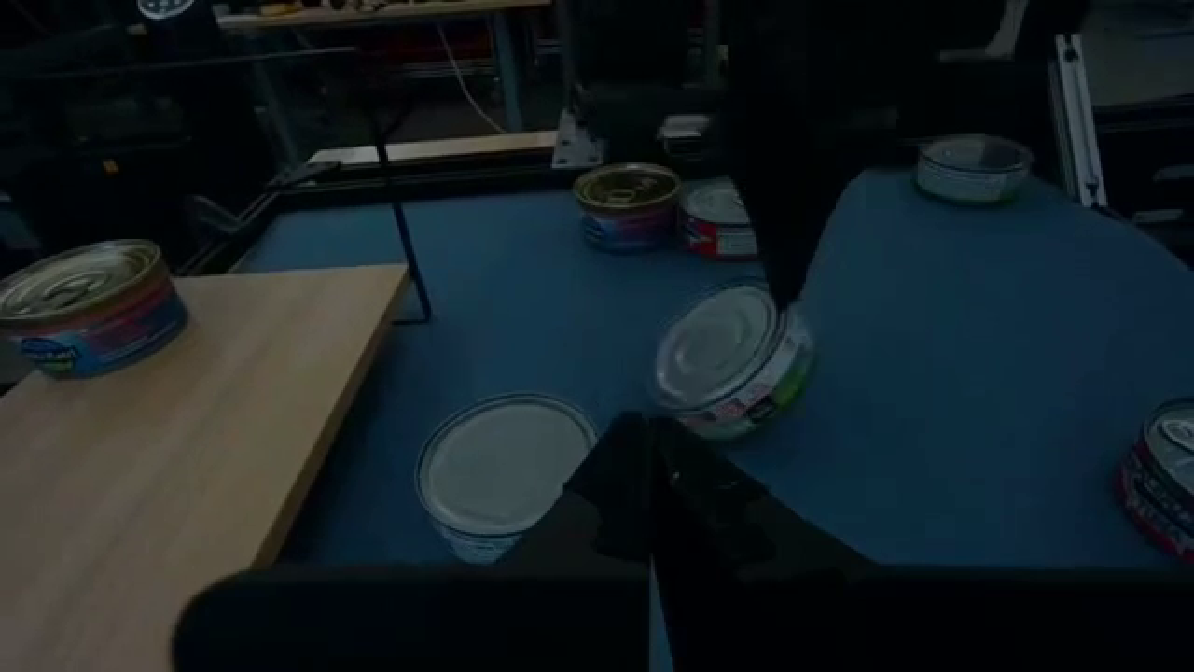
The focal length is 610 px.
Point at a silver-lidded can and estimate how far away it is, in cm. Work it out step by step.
Pixel: (1153, 484)
Edges: (1155, 411), (1155, 542)
Size in the image = 542 - 411 = 131 px
Physical size ~ 5.7 cm
Depth = focal length * physical size / size in the image = 610 * 5.7 / 131 = 26.5 cm
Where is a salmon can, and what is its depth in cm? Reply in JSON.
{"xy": [735, 346], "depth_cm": 29.5}
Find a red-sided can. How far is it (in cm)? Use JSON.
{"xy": [719, 234], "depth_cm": 45.1}
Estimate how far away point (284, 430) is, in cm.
28.8
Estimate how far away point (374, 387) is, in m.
0.376
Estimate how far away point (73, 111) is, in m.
2.562
